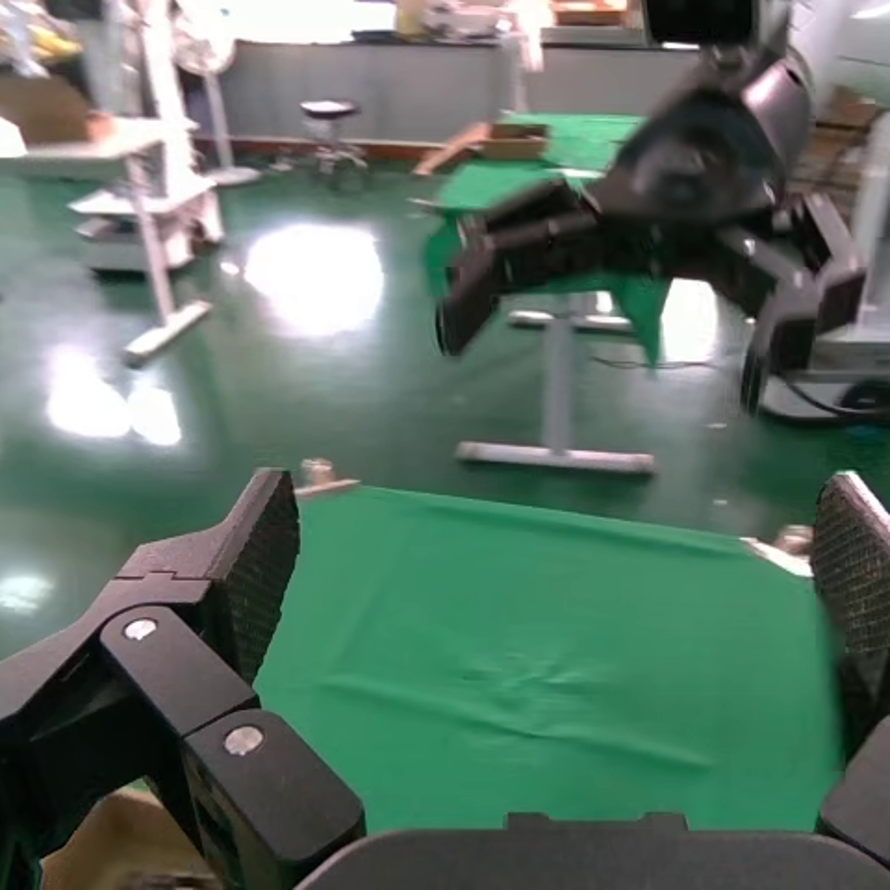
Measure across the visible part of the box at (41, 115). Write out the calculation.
True size ≈ 21.7 cm
Edge pixels: (41, 78), (41, 143)
Apparent size = 143 − 78 = 65 px
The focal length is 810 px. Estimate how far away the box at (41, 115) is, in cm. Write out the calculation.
Distance from the camera = focal length × true size / apparent size = 810 × 21.7 / 65 = 270.4 cm
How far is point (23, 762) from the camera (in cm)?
9.4
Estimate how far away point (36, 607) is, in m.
1.940
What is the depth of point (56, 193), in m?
4.873
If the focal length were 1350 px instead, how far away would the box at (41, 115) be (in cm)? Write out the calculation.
Distance from the camera = focal length × true size / apparent size = 1350 × 21.7 / 65 = 450.7 cm
